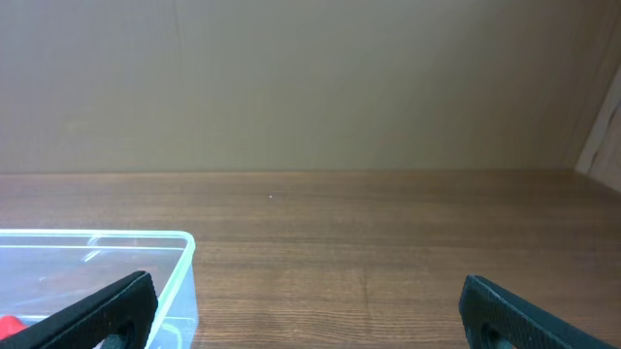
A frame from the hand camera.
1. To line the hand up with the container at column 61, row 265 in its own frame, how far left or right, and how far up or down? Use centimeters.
left 23.6 and down 13.2
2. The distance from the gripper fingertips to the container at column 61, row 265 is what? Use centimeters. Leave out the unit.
31.4
